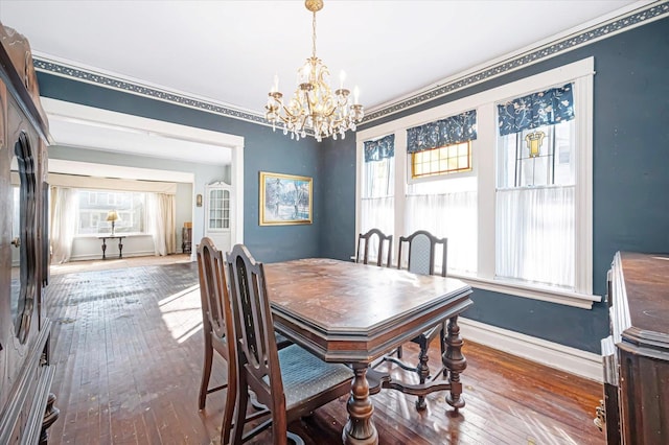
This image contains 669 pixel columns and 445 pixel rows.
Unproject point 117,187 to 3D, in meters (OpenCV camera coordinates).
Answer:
(-5.84, -0.94, 7.77)

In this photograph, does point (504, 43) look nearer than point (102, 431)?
No

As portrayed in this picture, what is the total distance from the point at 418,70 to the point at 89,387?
392cm

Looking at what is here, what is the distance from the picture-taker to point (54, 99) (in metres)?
2.71

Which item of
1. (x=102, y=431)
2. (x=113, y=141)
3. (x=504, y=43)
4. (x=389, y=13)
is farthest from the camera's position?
(x=113, y=141)

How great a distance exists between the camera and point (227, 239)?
283 inches

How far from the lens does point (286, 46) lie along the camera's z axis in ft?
8.30

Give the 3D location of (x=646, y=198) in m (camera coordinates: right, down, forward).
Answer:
(2.20, -0.17, 2.03)

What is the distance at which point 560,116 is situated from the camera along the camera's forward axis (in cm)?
242

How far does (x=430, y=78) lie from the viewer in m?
3.13

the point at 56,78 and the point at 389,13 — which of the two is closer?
the point at 389,13

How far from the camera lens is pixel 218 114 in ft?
12.3

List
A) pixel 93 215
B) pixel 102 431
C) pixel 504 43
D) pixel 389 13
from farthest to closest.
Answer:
1. pixel 93 215
2. pixel 504 43
3. pixel 389 13
4. pixel 102 431

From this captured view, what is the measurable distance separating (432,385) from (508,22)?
270cm

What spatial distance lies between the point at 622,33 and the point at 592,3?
354 millimetres

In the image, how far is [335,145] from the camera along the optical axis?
14.8 ft

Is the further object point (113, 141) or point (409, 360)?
point (113, 141)

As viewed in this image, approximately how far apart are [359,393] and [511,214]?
2350 mm

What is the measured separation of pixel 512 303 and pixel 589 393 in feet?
2.65

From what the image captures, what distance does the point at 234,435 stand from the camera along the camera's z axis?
1410mm

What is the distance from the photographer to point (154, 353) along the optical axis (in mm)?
2639

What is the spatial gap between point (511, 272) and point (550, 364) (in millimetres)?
793

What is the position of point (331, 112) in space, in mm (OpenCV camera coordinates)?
(-19, -794, 2078)
